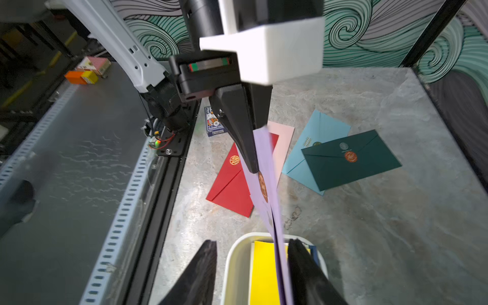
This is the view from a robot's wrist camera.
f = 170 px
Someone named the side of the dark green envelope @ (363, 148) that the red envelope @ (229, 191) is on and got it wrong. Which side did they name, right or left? right
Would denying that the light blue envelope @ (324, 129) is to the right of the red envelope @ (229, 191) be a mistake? yes
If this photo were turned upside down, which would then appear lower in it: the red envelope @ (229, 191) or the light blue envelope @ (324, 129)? the light blue envelope
